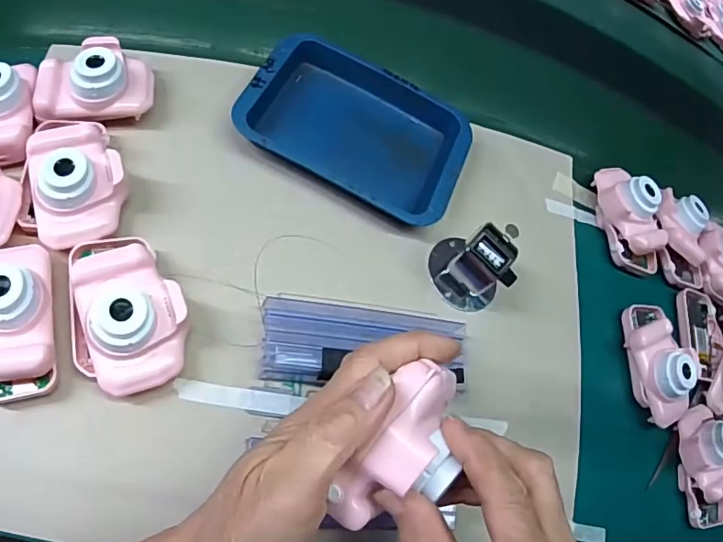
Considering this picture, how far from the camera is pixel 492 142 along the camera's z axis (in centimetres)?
46.1

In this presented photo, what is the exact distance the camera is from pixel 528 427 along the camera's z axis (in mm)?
371

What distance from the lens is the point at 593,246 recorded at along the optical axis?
46.2cm

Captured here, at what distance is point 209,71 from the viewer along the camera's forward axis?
39.9 centimetres

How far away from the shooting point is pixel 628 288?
1.488 feet

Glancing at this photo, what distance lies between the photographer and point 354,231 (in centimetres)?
38.6

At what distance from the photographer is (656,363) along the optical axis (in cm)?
40.1
